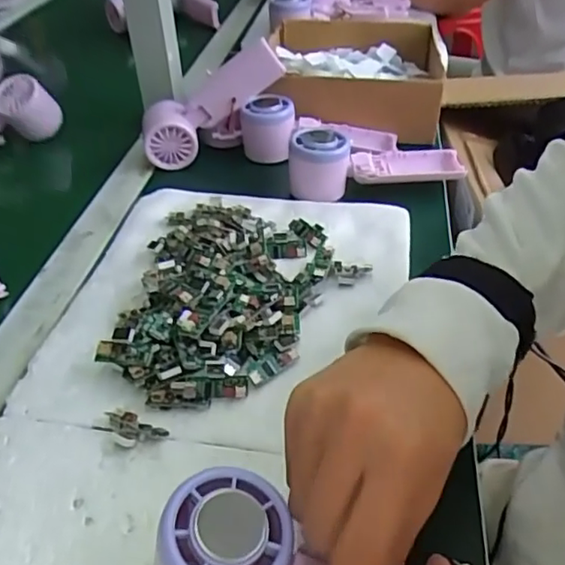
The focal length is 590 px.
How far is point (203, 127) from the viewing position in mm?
606

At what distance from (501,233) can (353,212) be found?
0.208 meters

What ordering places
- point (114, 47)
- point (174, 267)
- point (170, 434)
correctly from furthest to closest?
point (114, 47), point (174, 267), point (170, 434)

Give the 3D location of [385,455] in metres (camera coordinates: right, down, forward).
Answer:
(0.040, 0.068, 0.231)

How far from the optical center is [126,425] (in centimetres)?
34.8

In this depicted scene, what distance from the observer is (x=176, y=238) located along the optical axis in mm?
471

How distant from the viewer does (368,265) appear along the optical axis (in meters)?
0.459

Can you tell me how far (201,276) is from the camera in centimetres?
41.0

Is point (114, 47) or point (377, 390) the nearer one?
point (377, 390)

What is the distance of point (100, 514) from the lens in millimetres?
311

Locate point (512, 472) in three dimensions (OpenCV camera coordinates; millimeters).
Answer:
(215, 178, 551)

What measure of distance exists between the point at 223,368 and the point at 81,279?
0.563 ft

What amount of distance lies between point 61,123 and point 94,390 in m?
0.398

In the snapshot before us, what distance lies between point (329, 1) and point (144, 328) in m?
0.636

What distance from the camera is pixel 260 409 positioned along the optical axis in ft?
1.188

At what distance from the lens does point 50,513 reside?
311 mm

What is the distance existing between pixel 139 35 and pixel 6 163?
0.695 feet

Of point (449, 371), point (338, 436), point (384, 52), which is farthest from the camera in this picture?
point (384, 52)

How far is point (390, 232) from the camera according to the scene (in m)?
0.498

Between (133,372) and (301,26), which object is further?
(301,26)

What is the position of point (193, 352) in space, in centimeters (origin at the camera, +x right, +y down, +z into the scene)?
(-5.6, 4.4, 37.0)

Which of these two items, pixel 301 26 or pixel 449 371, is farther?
pixel 301 26

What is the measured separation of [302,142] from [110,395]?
286 mm
